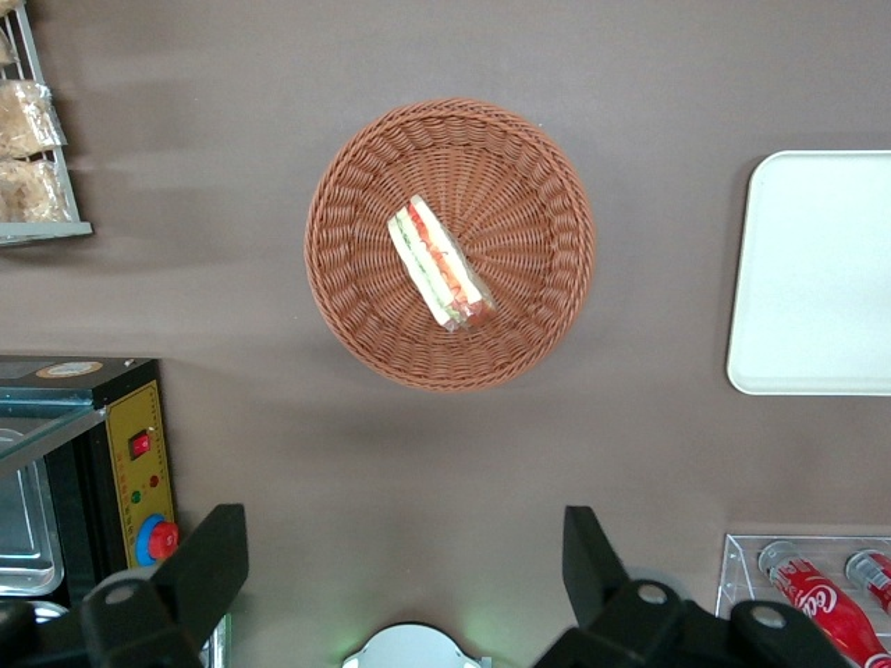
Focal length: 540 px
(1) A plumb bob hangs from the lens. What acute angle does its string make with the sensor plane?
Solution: 77°
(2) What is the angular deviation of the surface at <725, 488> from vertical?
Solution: 90°
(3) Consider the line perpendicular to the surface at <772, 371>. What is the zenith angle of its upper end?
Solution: 1°
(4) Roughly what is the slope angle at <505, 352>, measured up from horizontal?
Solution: 53°
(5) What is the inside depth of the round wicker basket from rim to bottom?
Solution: 4.5cm
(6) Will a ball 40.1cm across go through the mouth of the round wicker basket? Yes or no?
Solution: no
